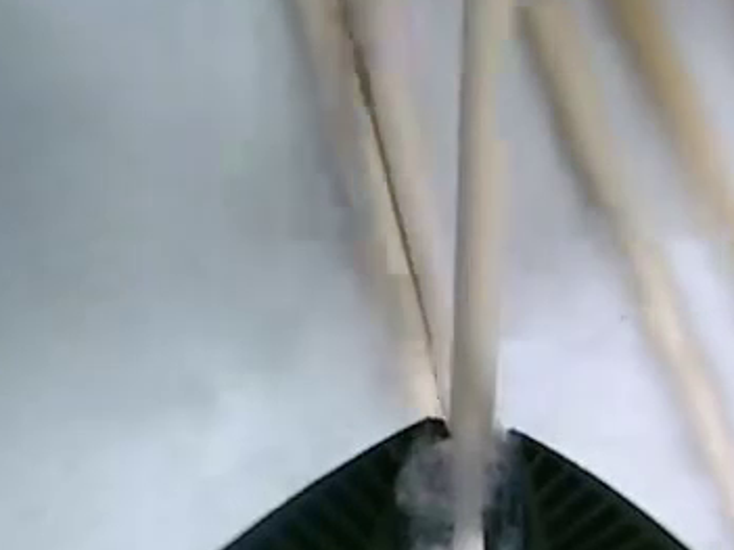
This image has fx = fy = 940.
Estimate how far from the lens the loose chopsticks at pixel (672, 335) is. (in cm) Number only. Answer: 17.4
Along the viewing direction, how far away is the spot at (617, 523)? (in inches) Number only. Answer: 4.4
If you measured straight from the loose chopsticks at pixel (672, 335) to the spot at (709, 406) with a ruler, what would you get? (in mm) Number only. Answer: 17
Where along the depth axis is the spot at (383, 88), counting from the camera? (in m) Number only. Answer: 0.164
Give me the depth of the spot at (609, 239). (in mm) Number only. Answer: 171
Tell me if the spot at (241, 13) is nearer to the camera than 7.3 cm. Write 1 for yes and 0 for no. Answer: 0
